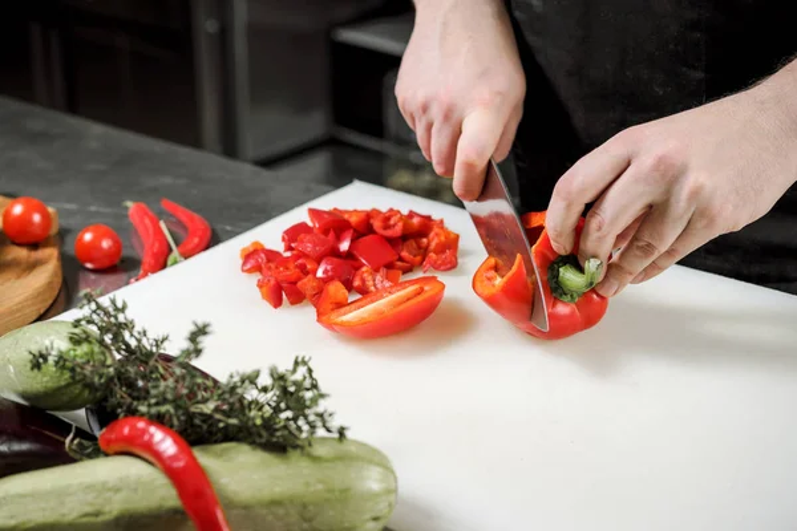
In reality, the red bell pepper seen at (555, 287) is 90 millimeters wide.
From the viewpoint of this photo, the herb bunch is 793 millimeters away.
